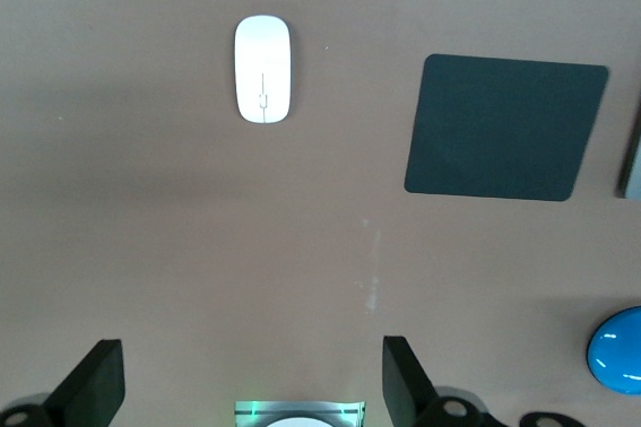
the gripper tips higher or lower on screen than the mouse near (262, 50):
Lower.
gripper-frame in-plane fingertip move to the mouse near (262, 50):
0.4 in to the left, then 6.7 in up.
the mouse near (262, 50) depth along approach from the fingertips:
12.1 in.
